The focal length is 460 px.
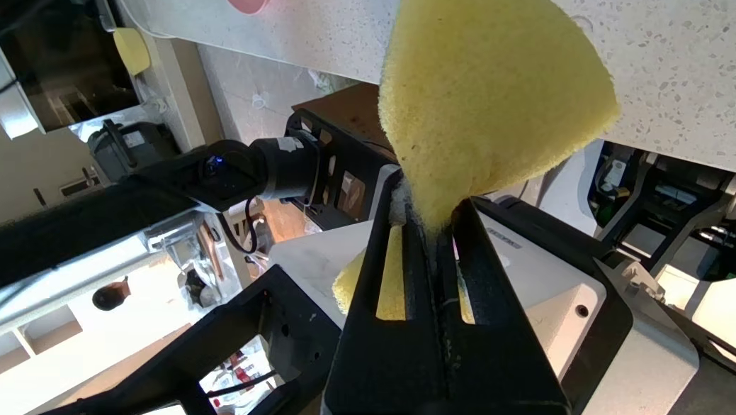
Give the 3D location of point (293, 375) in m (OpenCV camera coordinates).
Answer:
(-0.047, 0.105, 0.289)

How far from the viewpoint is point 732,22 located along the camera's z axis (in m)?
0.23

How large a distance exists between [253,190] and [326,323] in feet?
1.15

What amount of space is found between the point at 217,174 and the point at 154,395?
32.5 cm

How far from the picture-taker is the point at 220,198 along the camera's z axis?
565 millimetres

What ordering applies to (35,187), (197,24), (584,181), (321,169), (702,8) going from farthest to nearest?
(35,187), (584,181), (197,24), (321,169), (702,8)

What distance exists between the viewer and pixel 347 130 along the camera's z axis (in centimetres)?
63.6

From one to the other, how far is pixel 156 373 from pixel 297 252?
117mm

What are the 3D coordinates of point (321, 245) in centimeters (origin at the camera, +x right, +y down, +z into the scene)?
(-3.6, 2.8, 35.3)

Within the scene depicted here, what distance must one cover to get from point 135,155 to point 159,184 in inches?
33.34

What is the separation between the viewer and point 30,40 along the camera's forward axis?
1.13m

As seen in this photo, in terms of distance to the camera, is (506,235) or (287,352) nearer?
(287,352)

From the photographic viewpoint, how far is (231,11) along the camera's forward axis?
691mm

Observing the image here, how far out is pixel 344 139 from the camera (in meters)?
0.63

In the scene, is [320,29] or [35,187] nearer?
[320,29]

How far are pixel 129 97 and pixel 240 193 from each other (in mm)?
965

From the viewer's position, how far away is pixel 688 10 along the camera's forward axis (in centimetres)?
24.4

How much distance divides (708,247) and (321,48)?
3.126 ft

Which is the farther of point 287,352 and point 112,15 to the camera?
point 112,15

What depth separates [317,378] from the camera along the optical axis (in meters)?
0.26

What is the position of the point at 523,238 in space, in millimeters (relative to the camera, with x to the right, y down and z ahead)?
(154, 30, 450)

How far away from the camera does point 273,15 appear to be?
0.60 meters

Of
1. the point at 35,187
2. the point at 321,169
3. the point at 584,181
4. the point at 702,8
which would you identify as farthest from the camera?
the point at 35,187
